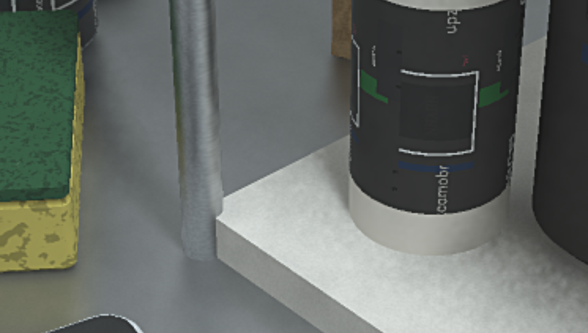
Could you check which is nearer to the camera, the surface at (x=387, y=115) or the surface at (x=294, y=41)?
The surface at (x=387, y=115)
Need the farther of the surface at (x=369, y=63) and the surface at (x=90, y=185) from the camera.
The surface at (x=90, y=185)
Does the surface at (x=489, y=324) sit beyond the 1 m mark from the camera? Write 1 for yes and 0 for no.
0
Less than 1.1 m from the camera: is that where the surface at (x=557, y=273) is? Write 1 for yes and 0 for no.
1
Tell me how far into the scene the surface at (x=435, y=161) sits, measured from the camera.
0.477 m
Q: distance between the surface at (x=387, y=115) and the surface at (x=489, y=324)?
0.065 m
How far off is the surface at (x=90, y=185) from the surface at (x=435, y=161)?
0.131 m
